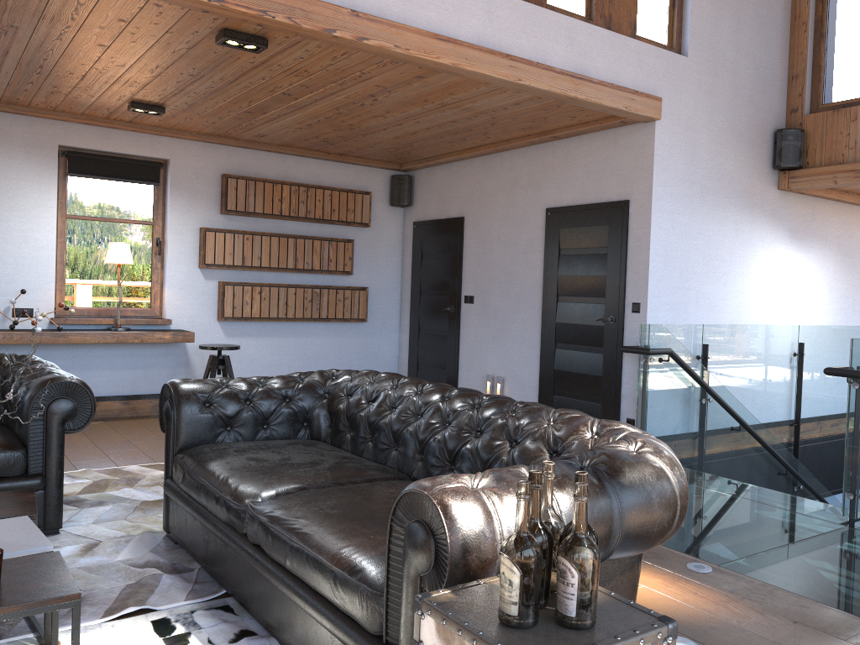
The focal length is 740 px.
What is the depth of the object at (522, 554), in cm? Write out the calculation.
Edges: (524, 480), (517, 627)
Actual span ≈ 30.0 cm
Apparent span = √((524 - 517)² + (627 - 480)²) = 147 px
Depth = focal length · actual span / apparent span = 740 · 30.0 / 147 = 151.0 cm
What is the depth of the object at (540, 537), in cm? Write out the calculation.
Edges: (530, 470), (549, 599)
Actual span ≈ 27.8 cm
Apparent span = √((549 - 530)² + (599 - 470)²) = 130 px
Depth = focal length · actual span / apparent span = 740 · 27.8 / 130 = 158.2 cm
